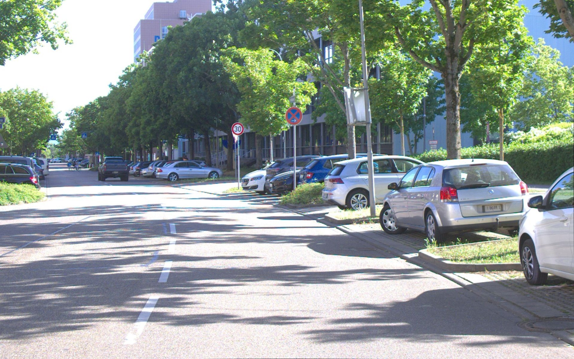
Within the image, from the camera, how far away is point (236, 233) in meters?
21.3

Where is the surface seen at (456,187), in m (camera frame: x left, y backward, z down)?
(-2.93, -17.50, 0.20)

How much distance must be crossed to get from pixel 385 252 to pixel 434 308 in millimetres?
6901

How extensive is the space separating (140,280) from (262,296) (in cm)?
227

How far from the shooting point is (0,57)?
130 ft

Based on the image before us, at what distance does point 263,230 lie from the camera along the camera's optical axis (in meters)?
22.3

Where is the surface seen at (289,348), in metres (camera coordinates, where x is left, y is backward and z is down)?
(-0.03, -8.39, 1.40)

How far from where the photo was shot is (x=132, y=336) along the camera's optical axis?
8994 millimetres

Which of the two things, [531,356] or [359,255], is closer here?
[531,356]

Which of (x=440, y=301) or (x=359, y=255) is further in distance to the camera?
(x=359, y=255)

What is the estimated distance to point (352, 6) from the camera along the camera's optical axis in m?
25.8

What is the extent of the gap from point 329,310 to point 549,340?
2529 millimetres

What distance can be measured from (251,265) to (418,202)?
514cm

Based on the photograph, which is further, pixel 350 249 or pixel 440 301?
pixel 350 249

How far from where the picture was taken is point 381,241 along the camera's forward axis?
63.7 feet

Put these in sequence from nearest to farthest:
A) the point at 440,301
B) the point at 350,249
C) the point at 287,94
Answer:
the point at 440,301
the point at 350,249
the point at 287,94

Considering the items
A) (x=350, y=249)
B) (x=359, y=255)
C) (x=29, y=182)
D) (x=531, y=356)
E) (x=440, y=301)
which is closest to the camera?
(x=531, y=356)

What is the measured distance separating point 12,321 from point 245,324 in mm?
2280

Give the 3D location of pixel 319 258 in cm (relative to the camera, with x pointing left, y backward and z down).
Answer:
(-54, -1624, 131)

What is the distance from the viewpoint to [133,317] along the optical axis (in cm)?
999

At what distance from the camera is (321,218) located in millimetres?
26600

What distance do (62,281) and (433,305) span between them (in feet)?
16.3

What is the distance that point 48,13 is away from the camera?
36239 millimetres
